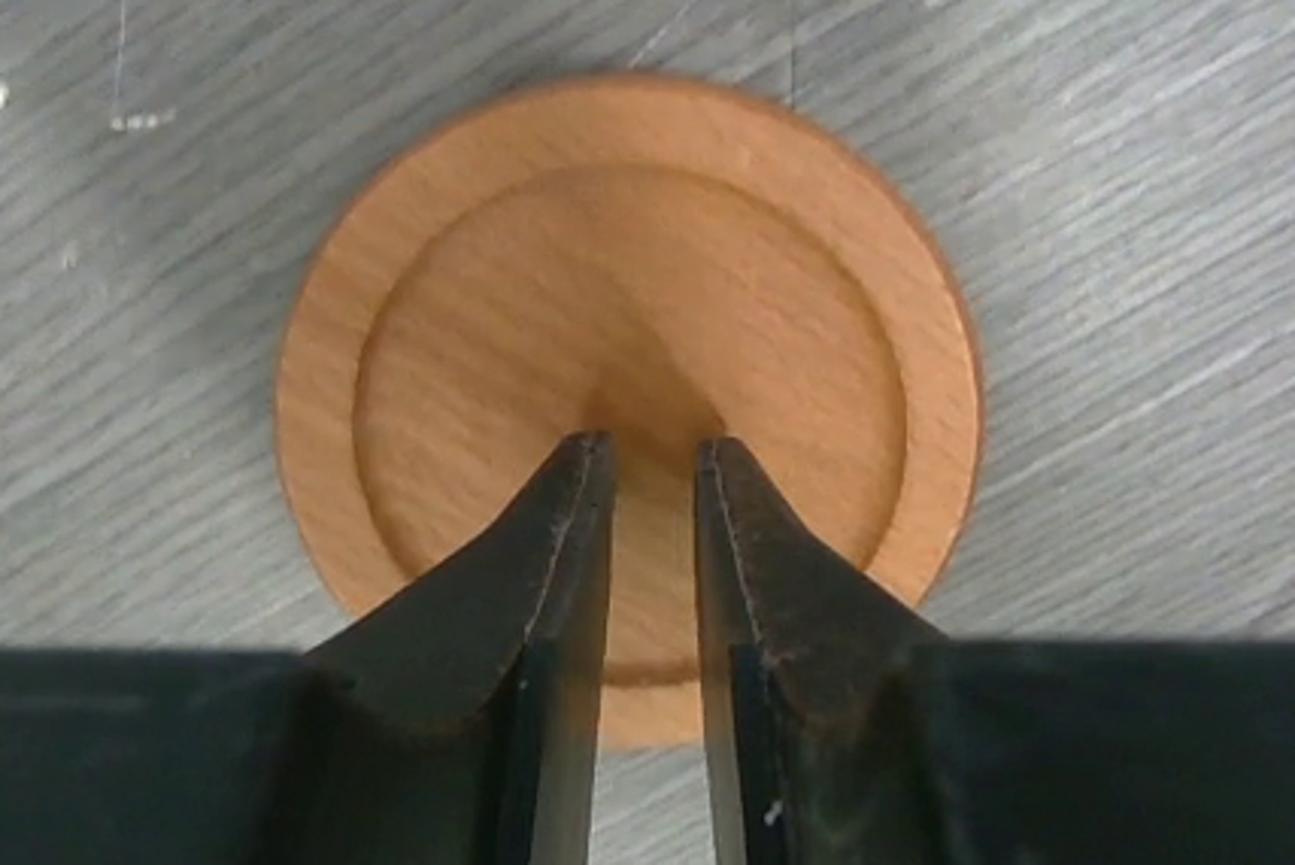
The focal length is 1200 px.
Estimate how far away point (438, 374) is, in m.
0.150
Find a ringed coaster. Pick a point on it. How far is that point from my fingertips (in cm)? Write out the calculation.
Where the fingertips would meet: at (651, 460), depth: about 14.9 cm
Ringed coaster: at (656, 259), depth: about 14.5 cm
Ahead = object depth - fingertip depth = 14.5 - 14.9 = -0.4 cm
Right of the fingertips: about 0.1 cm
Down from the fingertips: about -2.5 cm
Straight-line distance = sqrt(ahead^2 + right^2 + down^2) = sqrt((-0.4)^2 + 0.1^2 + (-2.5)^2) = 2.5 cm
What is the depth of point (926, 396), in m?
0.148
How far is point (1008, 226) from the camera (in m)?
0.150
